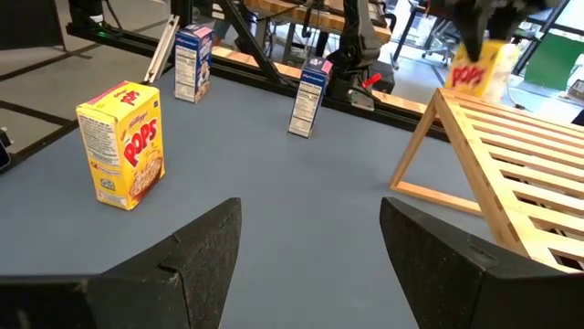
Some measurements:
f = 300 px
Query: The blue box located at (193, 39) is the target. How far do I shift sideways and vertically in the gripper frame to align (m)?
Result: The gripper should go 0.163 metres left and 0.070 metres up.
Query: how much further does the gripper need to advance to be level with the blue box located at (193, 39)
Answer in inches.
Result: 16.1 inches more.
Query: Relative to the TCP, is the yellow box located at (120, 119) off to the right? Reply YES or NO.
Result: NO
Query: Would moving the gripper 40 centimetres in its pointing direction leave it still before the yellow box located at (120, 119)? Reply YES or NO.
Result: NO
